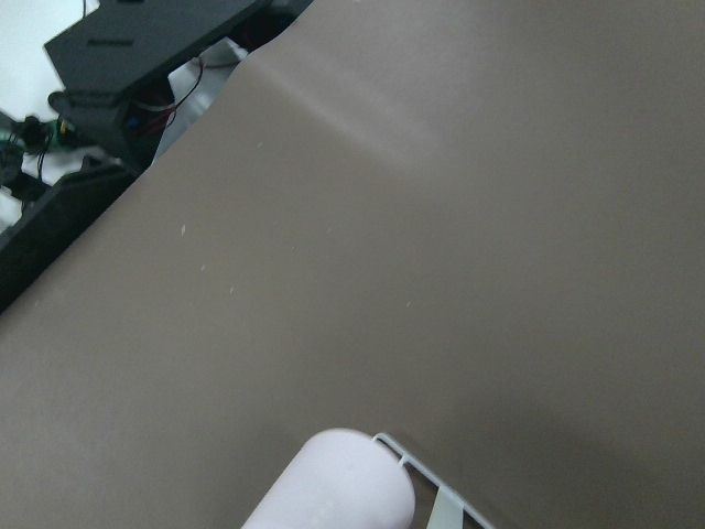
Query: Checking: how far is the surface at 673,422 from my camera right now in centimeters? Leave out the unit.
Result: 34.1
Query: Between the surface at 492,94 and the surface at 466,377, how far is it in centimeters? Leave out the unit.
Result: 23.1
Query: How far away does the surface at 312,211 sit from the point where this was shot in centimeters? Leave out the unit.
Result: 43.7
